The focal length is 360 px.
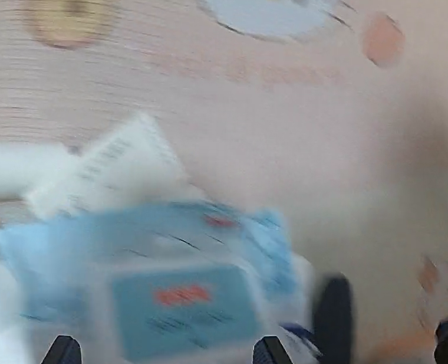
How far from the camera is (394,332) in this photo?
28.7cm

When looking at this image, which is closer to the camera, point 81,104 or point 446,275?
point 81,104

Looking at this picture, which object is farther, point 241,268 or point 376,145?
point 376,145

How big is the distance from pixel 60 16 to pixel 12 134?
98mm

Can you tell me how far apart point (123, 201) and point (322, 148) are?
212mm

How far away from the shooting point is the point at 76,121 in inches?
10.27

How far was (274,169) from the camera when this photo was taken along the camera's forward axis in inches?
13.39

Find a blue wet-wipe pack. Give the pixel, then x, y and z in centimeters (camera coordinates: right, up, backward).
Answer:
(174, 294), at (-2.4, -5.6, -17.3)

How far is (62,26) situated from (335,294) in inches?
11.29

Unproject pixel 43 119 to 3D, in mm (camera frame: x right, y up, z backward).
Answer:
(-133, 52, -248)

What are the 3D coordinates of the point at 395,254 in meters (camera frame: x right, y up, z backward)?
(0.182, -0.068, -0.348)

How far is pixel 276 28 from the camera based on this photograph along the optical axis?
31.9 cm

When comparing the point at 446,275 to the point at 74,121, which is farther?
the point at 446,275

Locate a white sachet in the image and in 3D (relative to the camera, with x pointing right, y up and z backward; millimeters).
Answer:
(121, 165), at (-78, 14, -274)

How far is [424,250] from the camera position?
0.373m

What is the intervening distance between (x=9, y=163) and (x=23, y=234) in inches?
3.76

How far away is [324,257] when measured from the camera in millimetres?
308

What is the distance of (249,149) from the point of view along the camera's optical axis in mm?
332

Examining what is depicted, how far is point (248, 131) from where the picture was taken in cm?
33.2
